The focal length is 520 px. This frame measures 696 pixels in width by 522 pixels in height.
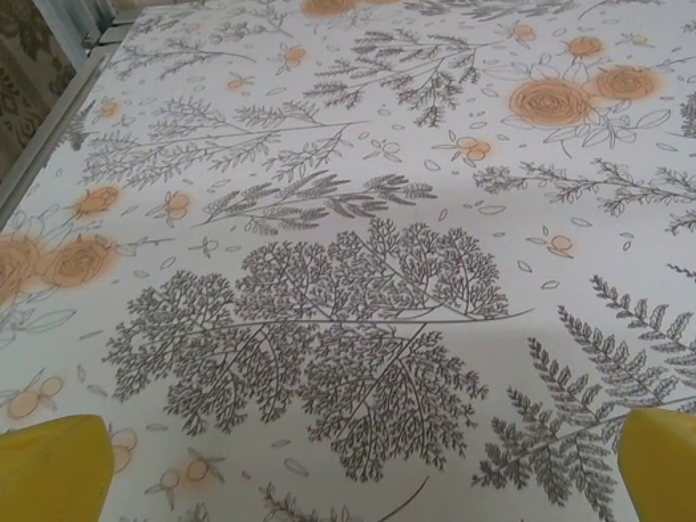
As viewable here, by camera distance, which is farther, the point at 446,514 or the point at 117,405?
the point at 117,405

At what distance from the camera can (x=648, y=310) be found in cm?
18.3

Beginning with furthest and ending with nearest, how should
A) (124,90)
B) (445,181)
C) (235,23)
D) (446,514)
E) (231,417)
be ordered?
(235,23) > (124,90) > (445,181) > (231,417) > (446,514)

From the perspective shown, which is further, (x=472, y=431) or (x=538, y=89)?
(x=538, y=89)

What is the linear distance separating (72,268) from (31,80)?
9.71 inches

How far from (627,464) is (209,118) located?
10.49 inches

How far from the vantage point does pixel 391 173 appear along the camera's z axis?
0.805ft

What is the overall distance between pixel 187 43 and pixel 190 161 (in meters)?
0.130

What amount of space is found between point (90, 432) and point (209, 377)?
10.4cm

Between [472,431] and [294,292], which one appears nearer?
[472,431]

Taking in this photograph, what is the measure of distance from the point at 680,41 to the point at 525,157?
13.0 cm

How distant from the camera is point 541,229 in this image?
21.2cm

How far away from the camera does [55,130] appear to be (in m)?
0.328

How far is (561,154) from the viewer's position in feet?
0.776

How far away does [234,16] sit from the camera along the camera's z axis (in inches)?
14.48

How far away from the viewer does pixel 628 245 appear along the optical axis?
20.1 cm

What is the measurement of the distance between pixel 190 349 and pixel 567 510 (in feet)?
0.460

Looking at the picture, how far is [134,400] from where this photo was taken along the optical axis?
192 millimetres

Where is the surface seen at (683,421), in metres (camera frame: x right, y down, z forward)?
(0.054, 0.026, 0.082)

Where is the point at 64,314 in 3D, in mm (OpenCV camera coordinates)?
(-121, 23, 222)

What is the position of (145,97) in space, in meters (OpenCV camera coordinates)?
(-0.125, -0.101, 0.317)

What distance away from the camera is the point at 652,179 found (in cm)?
22.0

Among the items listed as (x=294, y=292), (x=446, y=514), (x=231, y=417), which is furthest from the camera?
(x=294, y=292)
